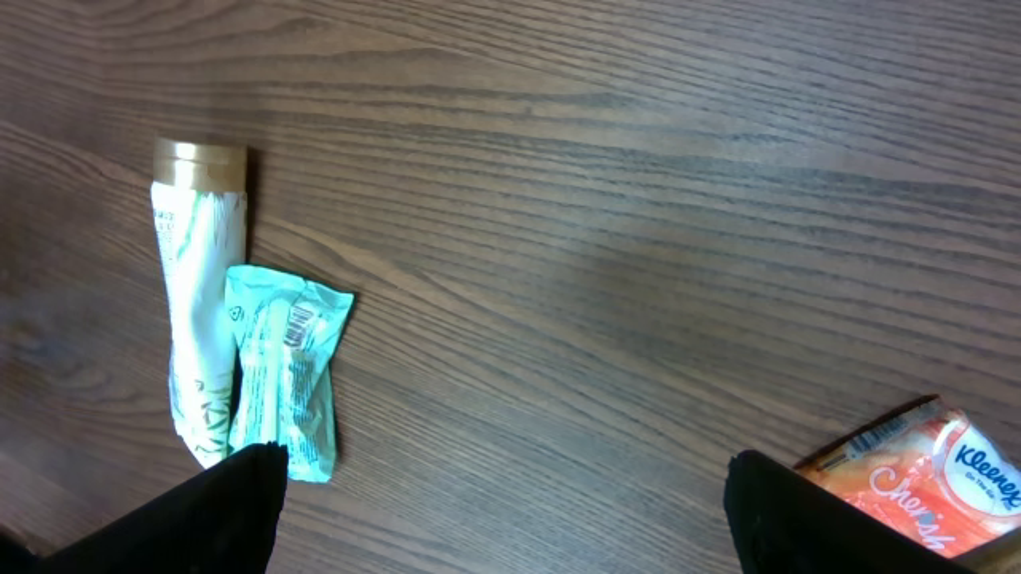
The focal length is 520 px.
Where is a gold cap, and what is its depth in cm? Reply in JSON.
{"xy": [193, 166], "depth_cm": 28.3}
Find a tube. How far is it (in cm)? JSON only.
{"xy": [200, 201], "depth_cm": 28.6}
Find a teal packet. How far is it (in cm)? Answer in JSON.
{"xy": [289, 311], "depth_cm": 30.1}
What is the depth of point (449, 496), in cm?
31.9
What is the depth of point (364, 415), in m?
0.328
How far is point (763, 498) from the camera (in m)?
0.081
